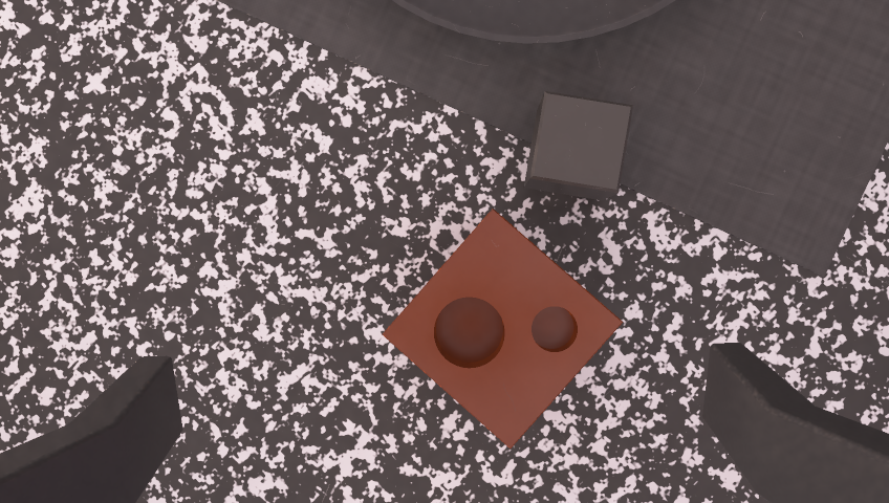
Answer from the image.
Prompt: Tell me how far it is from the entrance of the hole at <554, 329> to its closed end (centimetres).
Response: 1 centimetre

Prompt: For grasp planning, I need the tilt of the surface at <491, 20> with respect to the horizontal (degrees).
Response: 34 deg

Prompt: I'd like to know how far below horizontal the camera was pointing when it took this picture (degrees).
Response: 87 deg

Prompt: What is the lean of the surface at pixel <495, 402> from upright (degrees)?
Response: 90 deg

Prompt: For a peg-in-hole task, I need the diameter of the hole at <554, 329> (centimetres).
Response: 2 centimetres

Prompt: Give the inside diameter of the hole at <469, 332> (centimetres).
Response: 3 centimetres

